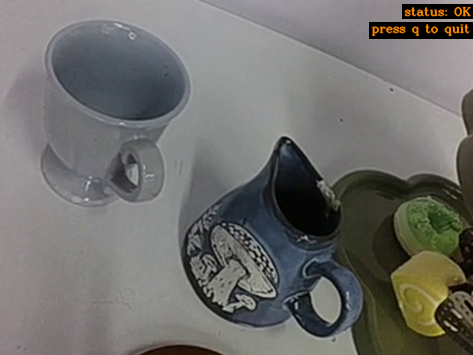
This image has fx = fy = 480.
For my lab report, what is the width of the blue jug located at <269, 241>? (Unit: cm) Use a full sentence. The real-world width of the blue jug located at <269, 241> is close to 11.1 cm.
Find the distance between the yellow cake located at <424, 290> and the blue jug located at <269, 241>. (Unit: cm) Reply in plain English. Straight-line distance, the yellow cake located at <424, 290> to the blue jug located at <269, 241>: 13.5 cm.
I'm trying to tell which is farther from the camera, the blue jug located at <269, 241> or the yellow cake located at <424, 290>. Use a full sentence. Looking at the blue jug located at <269, 241> and the yellow cake located at <424, 290>, the one further back is the yellow cake.
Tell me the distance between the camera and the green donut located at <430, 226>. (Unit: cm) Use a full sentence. The distance from the camera to the green donut located at <430, 226> is 41.3 cm.
